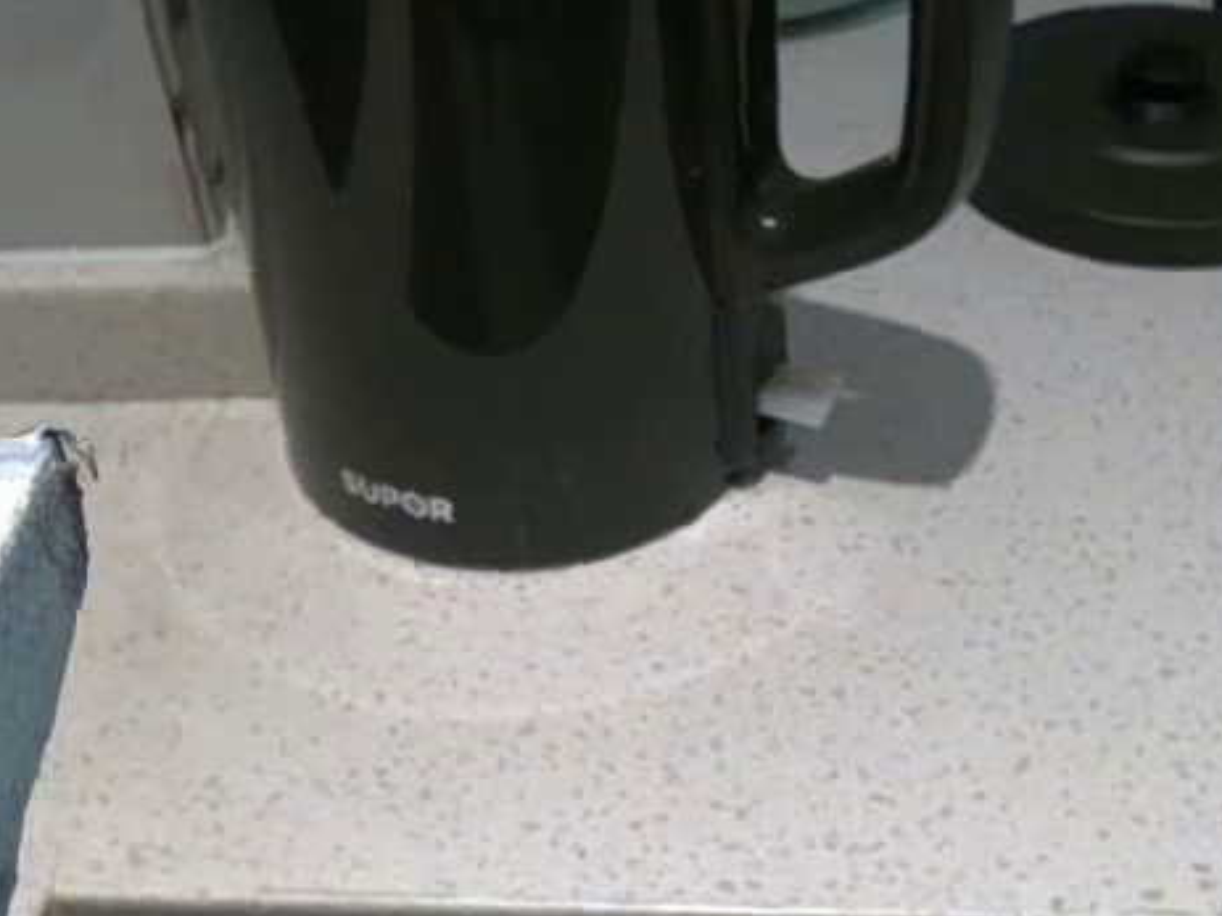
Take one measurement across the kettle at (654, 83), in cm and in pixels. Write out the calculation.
True span ≈ 16.9 cm
Edge pixels: (217, 83), (998, 83)
Span in the image = 998 - 217 = 781 px
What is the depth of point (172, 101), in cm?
44.8
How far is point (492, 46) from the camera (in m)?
0.346
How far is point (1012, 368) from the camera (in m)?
0.494
